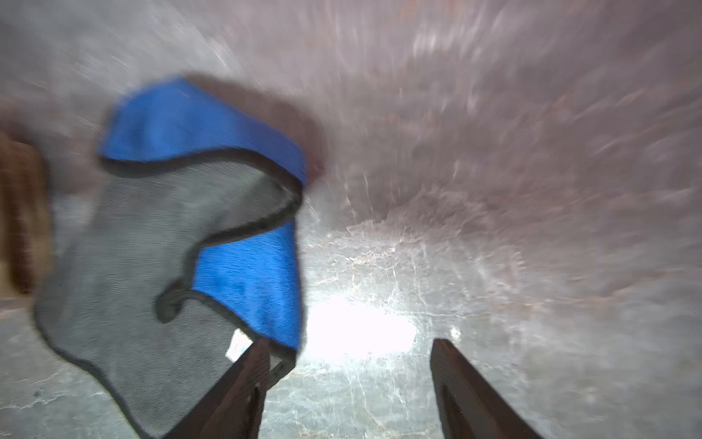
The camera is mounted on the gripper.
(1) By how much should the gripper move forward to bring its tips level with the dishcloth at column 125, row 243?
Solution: Around 11.4 cm to go.
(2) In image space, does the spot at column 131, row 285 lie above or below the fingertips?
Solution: The spot at column 131, row 285 appears above the fingertips in the photo.
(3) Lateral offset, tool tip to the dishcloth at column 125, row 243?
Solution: 19.1 cm left, roughly.
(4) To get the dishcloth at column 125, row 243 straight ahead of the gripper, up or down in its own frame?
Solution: Move the gripper down.
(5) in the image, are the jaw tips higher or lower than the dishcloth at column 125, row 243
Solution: In the image, the jaw tips appear lower than the dishcloth at column 125, row 243.
